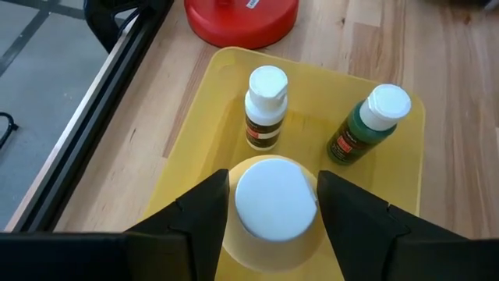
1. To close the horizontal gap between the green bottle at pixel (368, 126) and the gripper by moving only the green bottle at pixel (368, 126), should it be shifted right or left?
Left.
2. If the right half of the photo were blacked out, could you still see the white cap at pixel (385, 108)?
No.
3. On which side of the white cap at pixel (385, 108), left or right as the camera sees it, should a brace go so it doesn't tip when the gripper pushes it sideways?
Right.
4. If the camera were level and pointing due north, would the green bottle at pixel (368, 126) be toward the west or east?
East.
